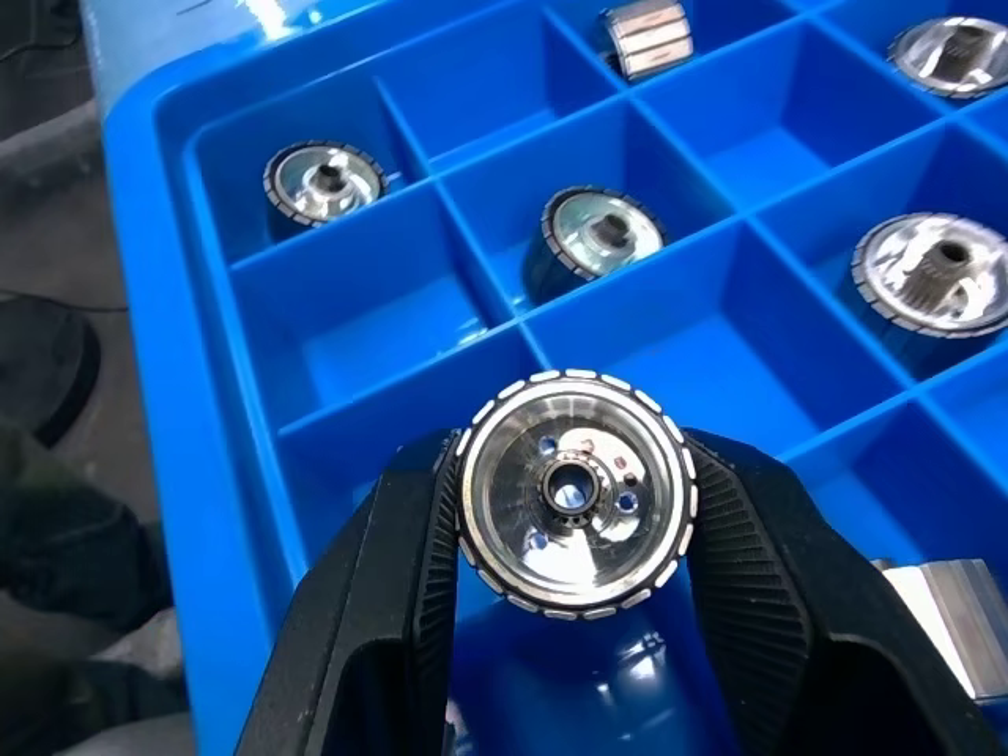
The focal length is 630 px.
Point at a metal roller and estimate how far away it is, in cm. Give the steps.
Pixel: (575, 484)
Edges: (570, 371), (584, 618)
Size in pixels = √((584 - 570)² + (618 - 371)²) = 247 px
True size ≈ 3.6 cm
Depth = focal length · true size / size in pixels = 630 · 3.6 / 247 = 9.2 cm
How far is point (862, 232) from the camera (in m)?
0.160
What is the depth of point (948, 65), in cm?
16.4
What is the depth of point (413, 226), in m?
0.160
